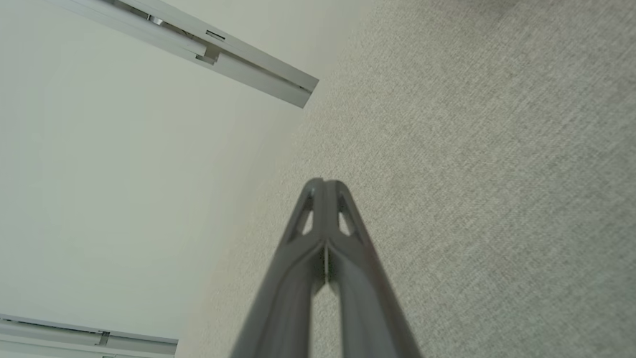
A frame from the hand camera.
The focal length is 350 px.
| direct distance the spot at x=114, y=164–the spot at x=627, y=85 (centimeters) | 68.1 |
| the spot at x=627, y=85 vs the spot at x=114, y=164 closest | spot at x=627, y=85 |
| estimated depth of the spot at x=571, y=285 (centimeters) | 13.0 |
